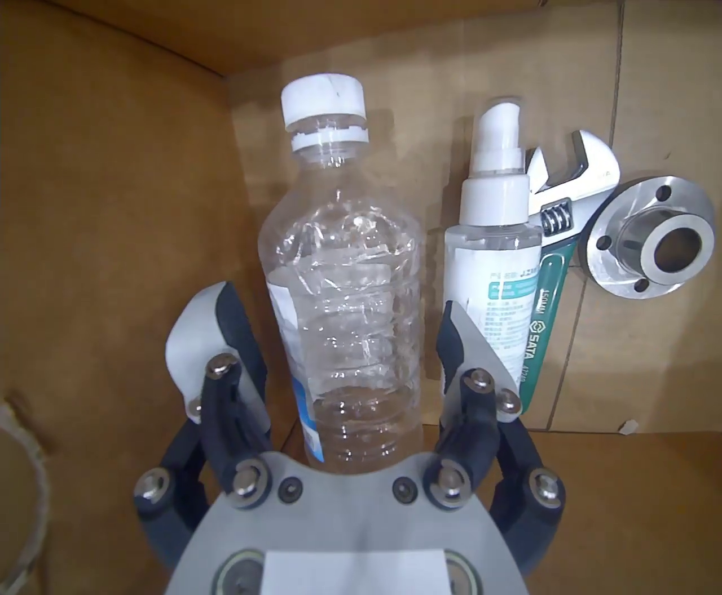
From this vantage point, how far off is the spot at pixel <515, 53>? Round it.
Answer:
Roughly 0.11 m from the viewpoint.
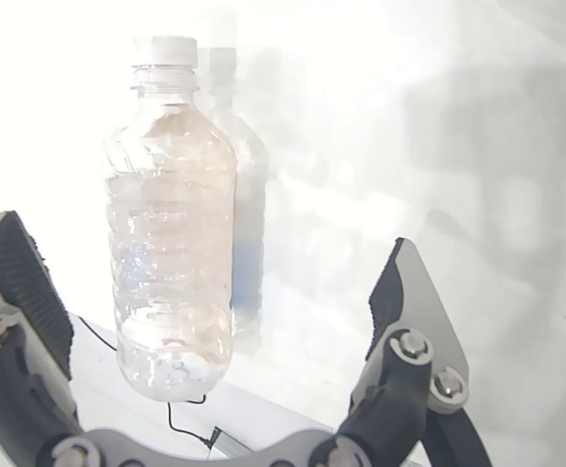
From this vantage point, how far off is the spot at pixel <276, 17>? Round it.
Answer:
Roughly 0.16 m from the viewpoint.
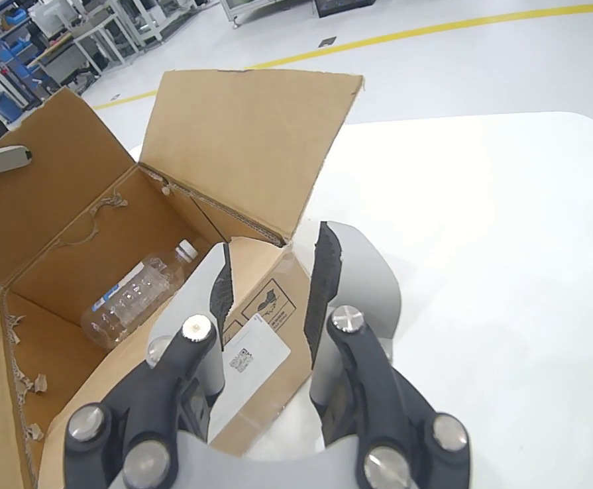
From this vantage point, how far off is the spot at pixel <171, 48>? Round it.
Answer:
Roughly 3.79 m from the viewpoint.
